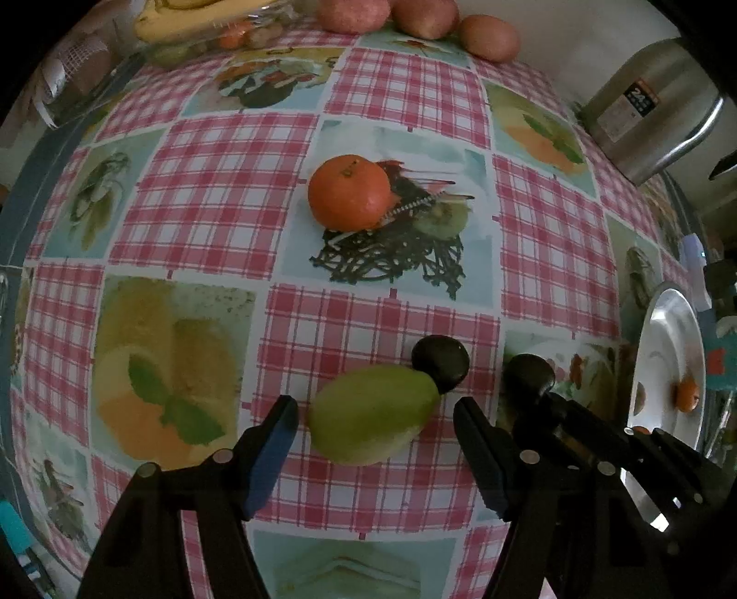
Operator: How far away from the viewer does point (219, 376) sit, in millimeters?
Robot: The distance from the camera to point (219, 376) is 123mm.
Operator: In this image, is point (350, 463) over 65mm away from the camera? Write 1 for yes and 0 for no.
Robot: 1
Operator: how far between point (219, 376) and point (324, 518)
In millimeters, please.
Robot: A straight line from point (219, 376) to point (324, 518) would be 89mm long.
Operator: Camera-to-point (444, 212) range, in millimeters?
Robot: Point (444, 212) appears at a camera distance of 151mm.
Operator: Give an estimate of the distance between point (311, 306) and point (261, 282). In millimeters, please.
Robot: The distance from point (311, 306) to point (261, 282) is 29mm.
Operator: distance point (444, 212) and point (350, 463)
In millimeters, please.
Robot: A straight line from point (444, 212) to point (350, 463) would be 138mm long.
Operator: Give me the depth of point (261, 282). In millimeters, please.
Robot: The z-distance from the camera to point (261, 282) is 133mm.
